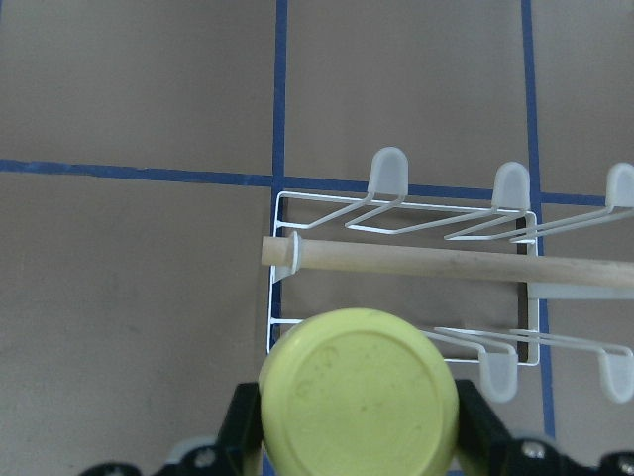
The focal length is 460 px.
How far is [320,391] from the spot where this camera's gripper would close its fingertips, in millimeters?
28

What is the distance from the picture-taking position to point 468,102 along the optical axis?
16.62 inches

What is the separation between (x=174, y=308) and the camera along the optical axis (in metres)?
0.364

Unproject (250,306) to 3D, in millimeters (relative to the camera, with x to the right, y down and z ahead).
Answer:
(-56, 55, 372)

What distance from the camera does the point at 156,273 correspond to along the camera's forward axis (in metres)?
0.365

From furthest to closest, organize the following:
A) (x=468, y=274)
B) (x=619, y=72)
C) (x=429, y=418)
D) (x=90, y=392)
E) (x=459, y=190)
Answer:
(x=619, y=72), (x=459, y=190), (x=90, y=392), (x=468, y=274), (x=429, y=418)

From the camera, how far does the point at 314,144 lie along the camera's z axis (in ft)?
1.302

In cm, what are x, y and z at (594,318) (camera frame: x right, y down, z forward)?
(24.6, 7.2, 41.0)

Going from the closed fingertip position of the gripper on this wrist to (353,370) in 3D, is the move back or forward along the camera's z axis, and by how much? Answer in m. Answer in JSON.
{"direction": "back", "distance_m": 0.021}

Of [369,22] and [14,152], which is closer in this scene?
[14,152]

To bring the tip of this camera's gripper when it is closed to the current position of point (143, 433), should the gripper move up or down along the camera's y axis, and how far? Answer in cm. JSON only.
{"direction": "down", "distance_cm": 9.0}

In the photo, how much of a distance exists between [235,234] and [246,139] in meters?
0.082

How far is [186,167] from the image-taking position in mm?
380

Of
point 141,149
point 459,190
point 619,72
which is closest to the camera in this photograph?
point 141,149

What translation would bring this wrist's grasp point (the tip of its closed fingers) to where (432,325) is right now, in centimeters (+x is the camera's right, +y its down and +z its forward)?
(8.4, 1.6, 22.9)

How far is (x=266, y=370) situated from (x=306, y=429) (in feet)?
0.073

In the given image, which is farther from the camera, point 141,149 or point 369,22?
point 369,22

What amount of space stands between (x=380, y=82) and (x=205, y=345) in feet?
0.890

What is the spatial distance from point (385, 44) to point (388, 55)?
0.035 feet

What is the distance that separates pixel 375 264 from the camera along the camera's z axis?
0.215 m

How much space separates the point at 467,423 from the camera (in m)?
0.134

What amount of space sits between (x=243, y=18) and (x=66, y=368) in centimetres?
32.2

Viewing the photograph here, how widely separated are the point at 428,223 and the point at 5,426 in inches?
14.42

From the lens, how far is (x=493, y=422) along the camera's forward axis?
0.404 ft

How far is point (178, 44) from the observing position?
0.393 metres

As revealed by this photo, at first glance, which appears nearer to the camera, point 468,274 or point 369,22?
point 468,274

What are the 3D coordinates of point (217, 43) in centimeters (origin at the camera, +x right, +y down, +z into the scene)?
(-8.8, -16.8, 39.8)
